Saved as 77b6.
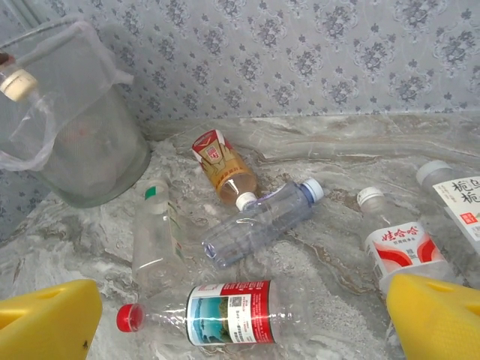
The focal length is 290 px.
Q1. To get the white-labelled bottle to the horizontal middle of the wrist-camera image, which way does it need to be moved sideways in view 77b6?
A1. left

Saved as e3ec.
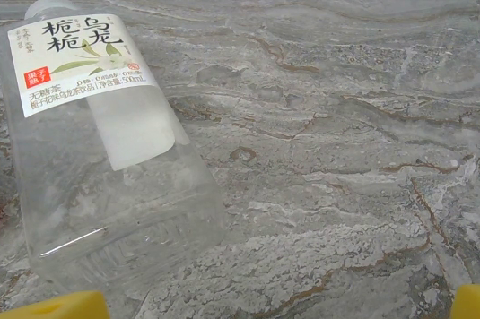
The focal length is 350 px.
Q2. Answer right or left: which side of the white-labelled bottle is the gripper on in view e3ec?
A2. right

